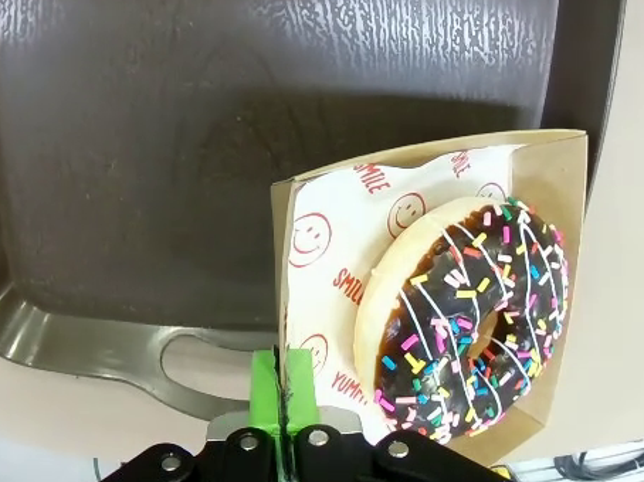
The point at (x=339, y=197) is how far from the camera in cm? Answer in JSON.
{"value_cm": 15.0}
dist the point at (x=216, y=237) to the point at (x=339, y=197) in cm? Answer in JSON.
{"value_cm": 9.5}
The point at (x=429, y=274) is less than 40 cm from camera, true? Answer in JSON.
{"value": true}
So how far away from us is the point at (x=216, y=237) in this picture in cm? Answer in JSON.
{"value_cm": 22.8}
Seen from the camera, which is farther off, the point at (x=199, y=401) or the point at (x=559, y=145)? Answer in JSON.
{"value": "point at (x=199, y=401)"}
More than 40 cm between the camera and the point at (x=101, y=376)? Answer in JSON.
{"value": false}
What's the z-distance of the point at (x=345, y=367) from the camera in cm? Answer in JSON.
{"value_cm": 16.9}
